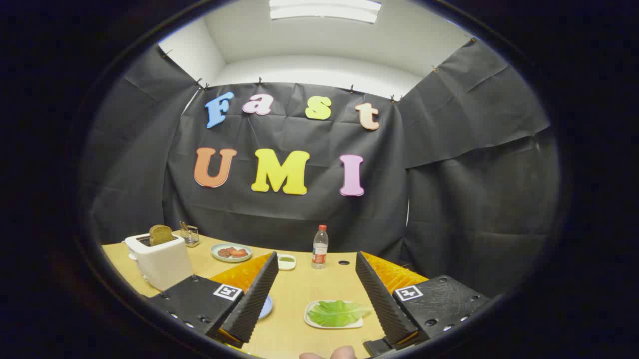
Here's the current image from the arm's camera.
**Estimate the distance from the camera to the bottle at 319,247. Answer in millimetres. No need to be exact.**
Approximately 605 mm.

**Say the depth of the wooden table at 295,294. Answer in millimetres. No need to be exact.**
Close to 372 mm.

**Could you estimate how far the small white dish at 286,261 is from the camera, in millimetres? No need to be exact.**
617 mm or so.

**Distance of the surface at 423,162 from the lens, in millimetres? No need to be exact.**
It's about 886 mm away.

